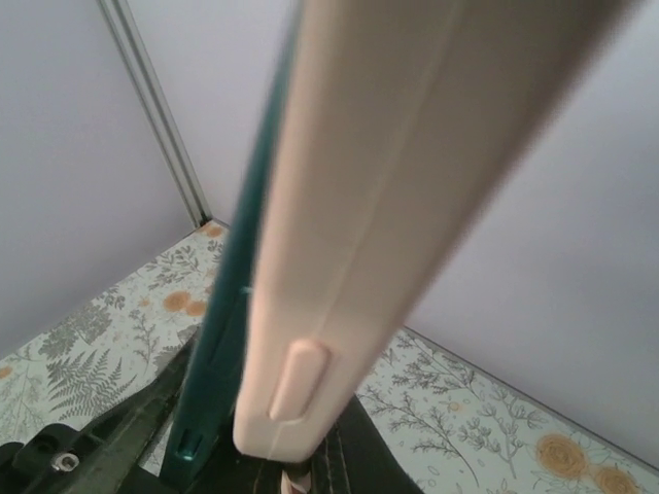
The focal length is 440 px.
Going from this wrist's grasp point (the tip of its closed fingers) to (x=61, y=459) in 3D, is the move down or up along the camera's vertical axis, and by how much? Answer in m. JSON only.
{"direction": "down", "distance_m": 0.025}

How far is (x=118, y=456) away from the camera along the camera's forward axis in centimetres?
8.8

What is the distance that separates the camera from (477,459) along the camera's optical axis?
1.345 ft

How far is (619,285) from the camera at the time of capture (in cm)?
31.8

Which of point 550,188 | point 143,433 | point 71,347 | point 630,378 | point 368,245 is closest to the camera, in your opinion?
point 368,245

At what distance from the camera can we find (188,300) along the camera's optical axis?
0.626m

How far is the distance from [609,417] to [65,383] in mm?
600

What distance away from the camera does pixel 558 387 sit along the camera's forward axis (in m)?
0.422

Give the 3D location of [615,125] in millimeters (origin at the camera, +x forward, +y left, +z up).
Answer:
(260, -159, 68)

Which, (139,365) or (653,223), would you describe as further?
(139,365)

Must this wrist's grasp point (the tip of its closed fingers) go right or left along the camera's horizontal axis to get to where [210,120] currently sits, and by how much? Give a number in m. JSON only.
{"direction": "left", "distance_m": 0.160}

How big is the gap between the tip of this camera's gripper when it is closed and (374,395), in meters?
0.402

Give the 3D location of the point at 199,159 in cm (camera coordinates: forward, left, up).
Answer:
(70.4, 21.3, 14.3)

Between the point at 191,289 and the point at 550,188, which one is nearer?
the point at 550,188

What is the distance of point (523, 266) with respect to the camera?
1.201 ft

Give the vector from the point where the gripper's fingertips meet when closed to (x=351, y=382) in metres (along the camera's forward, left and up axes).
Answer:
(-0.035, -0.009, 0.017)

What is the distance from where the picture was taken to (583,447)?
1.337 ft

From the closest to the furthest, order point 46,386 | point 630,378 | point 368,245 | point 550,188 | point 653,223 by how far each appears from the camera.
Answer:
1. point 368,245
2. point 653,223
3. point 550,188
4. point 630,378
5. point 46,386

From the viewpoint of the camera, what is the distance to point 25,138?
0.566 m

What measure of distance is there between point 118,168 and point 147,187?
0.060 metres

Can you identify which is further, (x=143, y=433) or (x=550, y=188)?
(x=550, y=188)

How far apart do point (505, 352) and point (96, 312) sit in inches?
21.91

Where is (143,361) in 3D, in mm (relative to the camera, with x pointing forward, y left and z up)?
(551, 241, -148)

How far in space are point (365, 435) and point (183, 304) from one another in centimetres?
59.8

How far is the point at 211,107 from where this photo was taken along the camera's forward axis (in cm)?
57.6

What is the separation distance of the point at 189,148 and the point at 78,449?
0.651m

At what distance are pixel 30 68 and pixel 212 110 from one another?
0.242 meters
